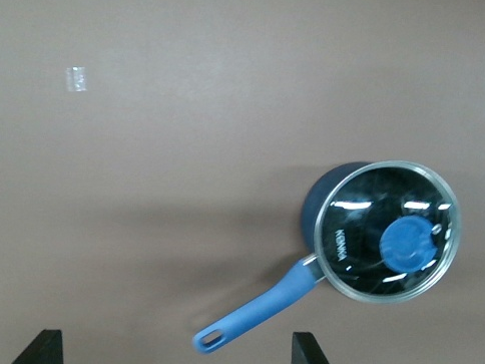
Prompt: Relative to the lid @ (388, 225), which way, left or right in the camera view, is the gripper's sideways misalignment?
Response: Left

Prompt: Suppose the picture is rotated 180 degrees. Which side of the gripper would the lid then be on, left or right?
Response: Left

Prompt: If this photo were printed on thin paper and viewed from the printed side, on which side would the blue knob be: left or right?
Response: Right

